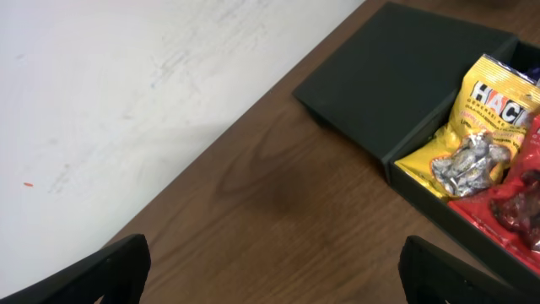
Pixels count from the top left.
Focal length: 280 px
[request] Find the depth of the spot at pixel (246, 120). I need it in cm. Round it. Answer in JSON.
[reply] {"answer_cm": 52}
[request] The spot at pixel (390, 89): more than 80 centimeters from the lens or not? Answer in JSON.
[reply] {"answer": false}
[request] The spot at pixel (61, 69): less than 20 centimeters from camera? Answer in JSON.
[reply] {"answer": false}
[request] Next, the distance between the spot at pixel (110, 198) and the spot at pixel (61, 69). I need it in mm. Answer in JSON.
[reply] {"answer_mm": 244}
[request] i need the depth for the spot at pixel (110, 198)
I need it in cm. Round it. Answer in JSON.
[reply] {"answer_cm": 50}
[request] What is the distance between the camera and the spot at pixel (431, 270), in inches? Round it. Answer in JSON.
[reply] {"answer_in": 3}
